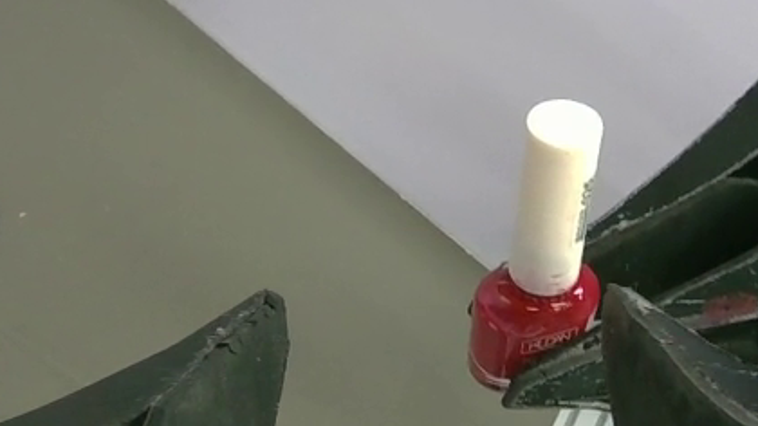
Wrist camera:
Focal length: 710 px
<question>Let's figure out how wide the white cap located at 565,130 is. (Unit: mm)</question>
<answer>13 millimeters.</answer>
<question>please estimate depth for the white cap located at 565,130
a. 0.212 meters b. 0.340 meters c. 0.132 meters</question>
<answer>c</answer>
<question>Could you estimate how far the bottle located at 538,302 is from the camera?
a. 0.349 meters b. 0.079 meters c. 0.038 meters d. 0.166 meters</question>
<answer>d</answer>
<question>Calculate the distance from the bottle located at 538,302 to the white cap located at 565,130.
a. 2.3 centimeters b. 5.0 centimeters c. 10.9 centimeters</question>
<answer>b</answer>
